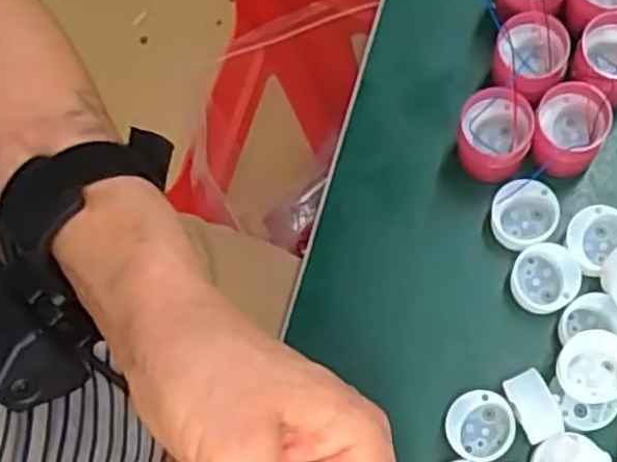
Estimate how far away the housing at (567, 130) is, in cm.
30.9
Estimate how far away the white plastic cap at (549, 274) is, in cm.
30.6
